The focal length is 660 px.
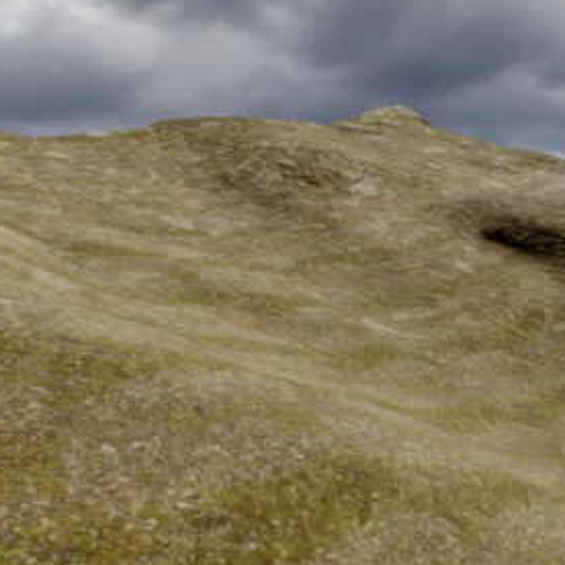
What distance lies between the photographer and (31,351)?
8.15 metres

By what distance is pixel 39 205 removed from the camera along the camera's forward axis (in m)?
21.1

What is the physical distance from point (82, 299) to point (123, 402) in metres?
5.19

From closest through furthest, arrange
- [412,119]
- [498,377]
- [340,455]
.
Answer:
[340,455]
[498,377]
[412,119]

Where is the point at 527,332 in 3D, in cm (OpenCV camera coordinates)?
(722, 148, 1830)

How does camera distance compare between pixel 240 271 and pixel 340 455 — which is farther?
pixel 240 271

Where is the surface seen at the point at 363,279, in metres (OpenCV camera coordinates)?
(2.66, -0.09, 20.89)

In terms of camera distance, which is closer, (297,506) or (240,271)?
(297,506)

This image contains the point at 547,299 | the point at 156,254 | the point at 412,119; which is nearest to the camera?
the point at 156,254

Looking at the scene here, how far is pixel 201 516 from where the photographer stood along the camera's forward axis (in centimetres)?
638

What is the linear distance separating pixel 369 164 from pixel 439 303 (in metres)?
13.9

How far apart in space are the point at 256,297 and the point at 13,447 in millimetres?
10435

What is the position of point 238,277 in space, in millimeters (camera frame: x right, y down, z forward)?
(-1038, -121, 18347)

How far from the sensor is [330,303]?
1850 centimetres

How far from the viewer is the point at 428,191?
102 ft

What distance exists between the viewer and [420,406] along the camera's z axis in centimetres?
1279

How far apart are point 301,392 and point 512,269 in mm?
14865

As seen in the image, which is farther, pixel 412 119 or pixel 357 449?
pixel 412 119

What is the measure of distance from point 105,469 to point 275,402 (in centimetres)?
235

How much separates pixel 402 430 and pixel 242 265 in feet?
37.6

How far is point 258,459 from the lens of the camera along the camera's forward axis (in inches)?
285

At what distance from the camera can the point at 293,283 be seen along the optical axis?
19.7m

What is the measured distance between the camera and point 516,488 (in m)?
9.03
